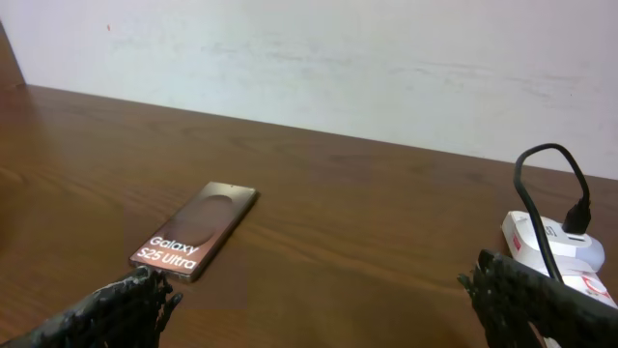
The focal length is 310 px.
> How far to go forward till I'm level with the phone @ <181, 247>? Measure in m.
The phone @ <181, 247>: 0.195 m.
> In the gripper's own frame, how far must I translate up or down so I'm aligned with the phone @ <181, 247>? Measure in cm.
It's 13.9 cm down in the gripper's frame.
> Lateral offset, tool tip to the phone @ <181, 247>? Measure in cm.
Roughly 13.3 cm left.
